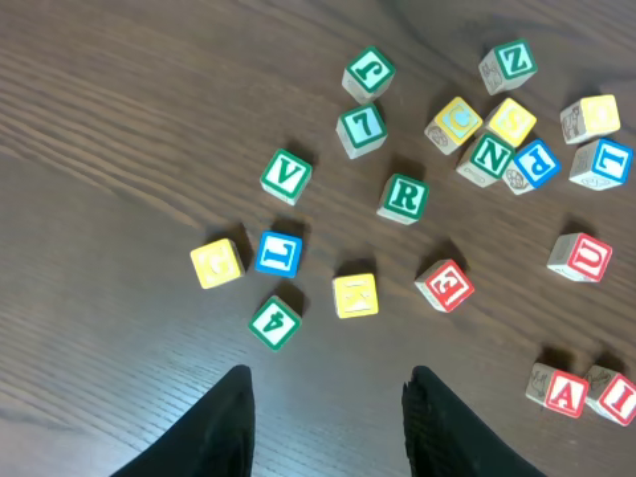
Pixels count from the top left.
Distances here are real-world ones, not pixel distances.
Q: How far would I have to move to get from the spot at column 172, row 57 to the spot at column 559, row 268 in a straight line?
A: 14.5 in.
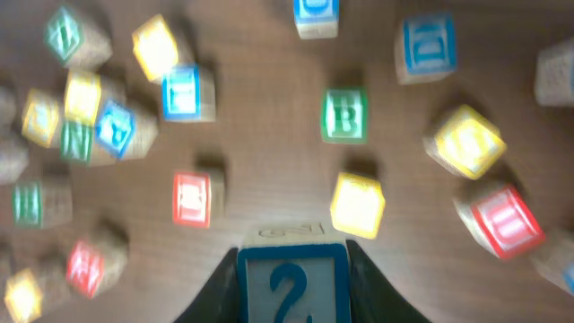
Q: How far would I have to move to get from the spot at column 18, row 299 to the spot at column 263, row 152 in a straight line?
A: 9.9 in.
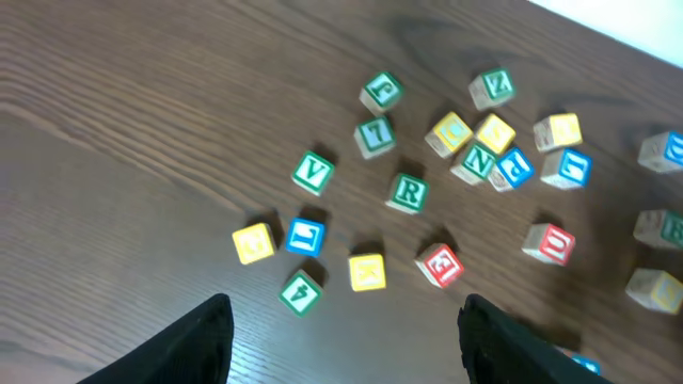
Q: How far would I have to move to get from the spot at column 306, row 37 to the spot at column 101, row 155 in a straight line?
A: 9.5 in.
